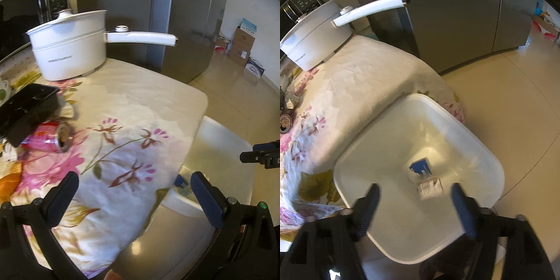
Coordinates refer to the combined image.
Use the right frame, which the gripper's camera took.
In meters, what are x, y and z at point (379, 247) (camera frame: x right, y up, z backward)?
(-0.062, -0.164, -0.148)

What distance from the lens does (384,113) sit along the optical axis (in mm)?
199

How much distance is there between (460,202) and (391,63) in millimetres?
212

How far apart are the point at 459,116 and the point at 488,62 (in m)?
0.454

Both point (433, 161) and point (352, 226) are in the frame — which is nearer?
point (352, 226)

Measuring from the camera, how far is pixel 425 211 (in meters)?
0.346

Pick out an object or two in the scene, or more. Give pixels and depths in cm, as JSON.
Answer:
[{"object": "white bin", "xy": [422, 248], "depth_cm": 15.5}, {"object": "blue-and-white packet", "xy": [423, 172], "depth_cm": 38.7}]

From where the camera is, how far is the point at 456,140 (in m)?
0.221

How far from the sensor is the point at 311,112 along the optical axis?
0.198 m

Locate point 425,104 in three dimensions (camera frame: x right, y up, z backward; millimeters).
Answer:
(9, 59, -212)

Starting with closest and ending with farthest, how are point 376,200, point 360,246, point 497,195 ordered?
1. point 376,200
2. point 497,195
3. point 360,246

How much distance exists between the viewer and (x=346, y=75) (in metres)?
0.207

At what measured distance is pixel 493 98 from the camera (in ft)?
1.536

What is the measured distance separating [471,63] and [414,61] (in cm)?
50.9

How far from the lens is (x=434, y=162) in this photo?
401 mm

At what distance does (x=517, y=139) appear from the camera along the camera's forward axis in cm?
40.5

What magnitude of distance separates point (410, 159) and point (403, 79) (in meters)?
0.276

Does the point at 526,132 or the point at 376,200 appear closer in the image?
the point at 376,200
